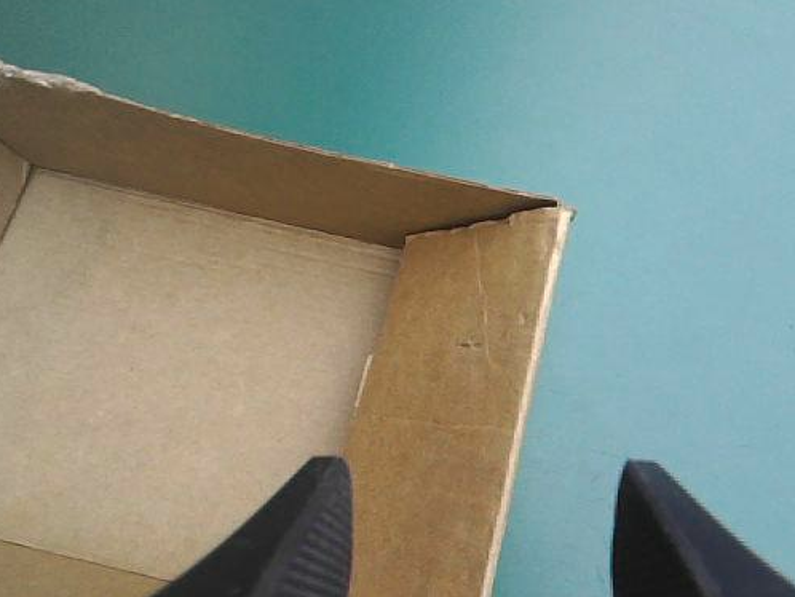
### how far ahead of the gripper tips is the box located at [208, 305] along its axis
26.8 cm.

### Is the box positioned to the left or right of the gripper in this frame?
Left.

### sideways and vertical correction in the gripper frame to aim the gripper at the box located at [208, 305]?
13.5 cm to the left, 6.6 cm down.

